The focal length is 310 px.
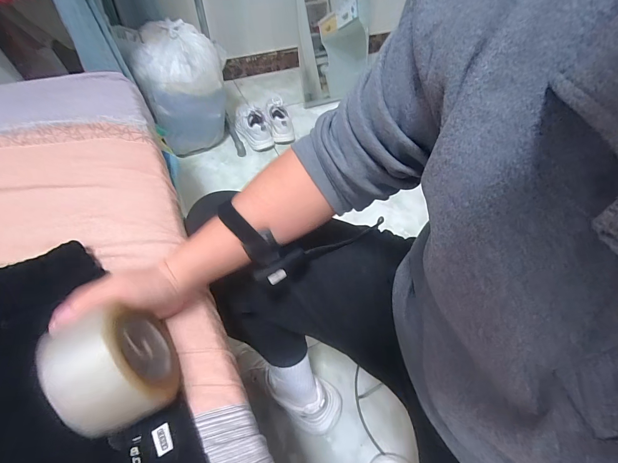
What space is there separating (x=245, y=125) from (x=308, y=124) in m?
0.272

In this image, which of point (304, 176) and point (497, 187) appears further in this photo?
point (304, 176)

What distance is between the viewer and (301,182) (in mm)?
330

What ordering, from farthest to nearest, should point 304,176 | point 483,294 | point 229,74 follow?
point 229,74 > point 304,176 > point 483,294

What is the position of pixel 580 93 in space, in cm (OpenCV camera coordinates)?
(10.9, -5.5, 12.4)

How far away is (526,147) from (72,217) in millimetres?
491

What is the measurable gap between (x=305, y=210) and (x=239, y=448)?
0.261m

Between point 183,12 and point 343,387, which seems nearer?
point 343,387

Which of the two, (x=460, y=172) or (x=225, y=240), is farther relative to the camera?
(x=225, y=240)

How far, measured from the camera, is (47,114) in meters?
0.534

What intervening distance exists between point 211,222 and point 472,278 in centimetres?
27.2

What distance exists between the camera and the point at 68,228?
15.56 inches

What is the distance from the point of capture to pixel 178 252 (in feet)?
1.110

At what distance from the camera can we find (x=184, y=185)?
1044 millimetres

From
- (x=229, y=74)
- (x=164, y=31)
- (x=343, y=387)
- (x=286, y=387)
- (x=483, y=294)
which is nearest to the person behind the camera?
(x=483, y=294)

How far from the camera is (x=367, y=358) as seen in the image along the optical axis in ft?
1.446

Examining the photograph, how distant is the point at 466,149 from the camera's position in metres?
0.165

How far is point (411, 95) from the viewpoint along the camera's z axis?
219 millimetres

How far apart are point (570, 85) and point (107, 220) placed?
1.563ft

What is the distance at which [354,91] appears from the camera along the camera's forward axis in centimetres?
27.3

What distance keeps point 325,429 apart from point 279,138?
100.1cm

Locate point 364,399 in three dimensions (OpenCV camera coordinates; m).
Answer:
(0.131, 0.397, 0.726)

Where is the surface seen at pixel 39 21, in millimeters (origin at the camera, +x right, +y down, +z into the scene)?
(-783, -611, 895)
